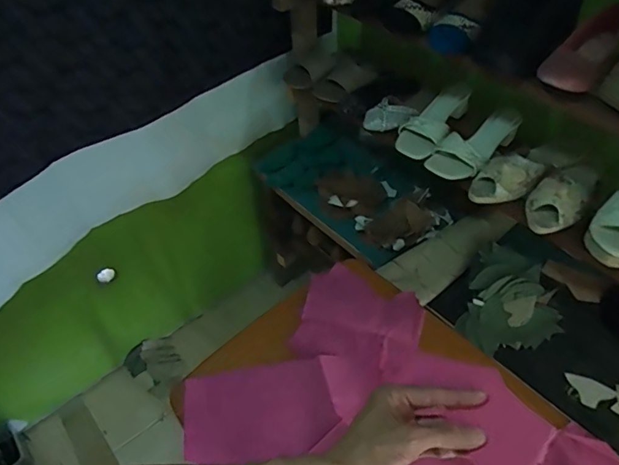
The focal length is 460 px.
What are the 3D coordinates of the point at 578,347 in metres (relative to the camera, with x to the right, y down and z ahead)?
(0.579, 0.248, 1.033)

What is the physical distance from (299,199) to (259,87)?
0.313 m

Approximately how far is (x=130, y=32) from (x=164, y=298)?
819 mm

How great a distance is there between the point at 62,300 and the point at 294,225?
0.706m

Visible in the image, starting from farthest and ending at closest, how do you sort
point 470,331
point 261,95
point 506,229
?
point 261,95, point 506,229, point 470,331

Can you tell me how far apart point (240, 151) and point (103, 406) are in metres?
0.978

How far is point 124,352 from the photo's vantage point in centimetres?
155.2

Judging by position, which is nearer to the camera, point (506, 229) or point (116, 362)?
point (506, 229)

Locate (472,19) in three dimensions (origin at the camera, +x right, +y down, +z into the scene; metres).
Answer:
(0.264, -0.346, 0.767)

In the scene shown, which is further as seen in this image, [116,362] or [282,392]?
[116,362]

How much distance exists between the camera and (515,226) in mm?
1127

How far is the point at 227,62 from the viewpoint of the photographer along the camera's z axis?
1149mm

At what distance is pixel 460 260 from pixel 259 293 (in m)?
0.872

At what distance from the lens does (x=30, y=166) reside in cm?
97.6

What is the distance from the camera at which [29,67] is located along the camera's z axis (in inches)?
33.01

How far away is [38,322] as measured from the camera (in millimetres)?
1302

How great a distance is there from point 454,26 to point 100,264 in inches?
41.98

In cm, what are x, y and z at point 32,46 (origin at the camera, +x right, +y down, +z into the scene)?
(-50.9, -34.1, 82.6)

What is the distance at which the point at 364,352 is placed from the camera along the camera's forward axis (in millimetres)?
832

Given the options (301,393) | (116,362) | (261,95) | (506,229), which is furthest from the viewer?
(116,362)

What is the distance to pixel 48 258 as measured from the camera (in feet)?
3.557

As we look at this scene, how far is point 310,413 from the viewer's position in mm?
792

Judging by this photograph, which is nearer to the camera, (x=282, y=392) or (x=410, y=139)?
(x=282, y=392)
